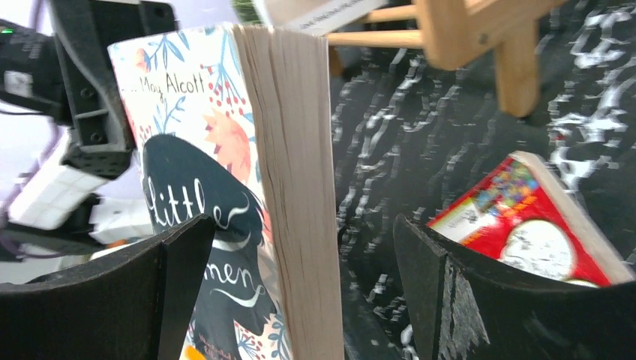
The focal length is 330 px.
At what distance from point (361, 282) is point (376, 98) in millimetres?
251

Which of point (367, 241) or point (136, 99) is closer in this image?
point (136, 99)

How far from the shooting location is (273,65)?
0.119 metres

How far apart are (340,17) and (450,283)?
0.408 metres

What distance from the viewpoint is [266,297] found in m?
0.144

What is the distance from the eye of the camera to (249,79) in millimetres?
114

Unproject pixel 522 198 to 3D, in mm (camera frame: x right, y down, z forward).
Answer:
(153, 11, 243)

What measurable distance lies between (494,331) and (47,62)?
13.63 inches

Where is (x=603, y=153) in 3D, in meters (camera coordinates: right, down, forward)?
(0.196, -0.021, 0.221)

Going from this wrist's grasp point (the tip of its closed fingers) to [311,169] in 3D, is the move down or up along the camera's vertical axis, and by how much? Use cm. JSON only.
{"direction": "up", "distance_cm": 2.3}

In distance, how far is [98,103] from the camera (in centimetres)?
21.5

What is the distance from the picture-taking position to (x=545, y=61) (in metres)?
0.264

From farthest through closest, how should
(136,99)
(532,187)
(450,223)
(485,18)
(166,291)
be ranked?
1. (450,223)
2. (532,187)
3. (485,18)
4. (136,99)
5. (166,291)

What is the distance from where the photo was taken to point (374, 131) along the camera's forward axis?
0.449 meters

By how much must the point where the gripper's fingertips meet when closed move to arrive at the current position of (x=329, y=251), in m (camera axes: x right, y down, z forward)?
(0.013, 0.016, 0.009)

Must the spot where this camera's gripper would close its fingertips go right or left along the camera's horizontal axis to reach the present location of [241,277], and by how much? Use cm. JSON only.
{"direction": "left", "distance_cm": 2.8}

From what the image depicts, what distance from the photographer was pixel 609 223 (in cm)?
21.1

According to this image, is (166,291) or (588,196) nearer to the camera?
(166,291)

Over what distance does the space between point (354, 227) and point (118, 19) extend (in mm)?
344

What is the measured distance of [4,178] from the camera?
26.12 inches

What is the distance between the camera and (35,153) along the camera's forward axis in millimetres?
662

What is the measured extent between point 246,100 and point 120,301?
0.239ft

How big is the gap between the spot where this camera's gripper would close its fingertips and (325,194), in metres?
0.017

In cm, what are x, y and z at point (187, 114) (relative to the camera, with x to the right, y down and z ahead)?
(-5.7, -3.0, 14.1)

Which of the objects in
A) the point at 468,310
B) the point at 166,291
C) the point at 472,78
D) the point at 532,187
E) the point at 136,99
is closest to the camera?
the point at 468,310

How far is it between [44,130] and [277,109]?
0.752 metres

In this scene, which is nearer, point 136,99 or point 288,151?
point 288,151
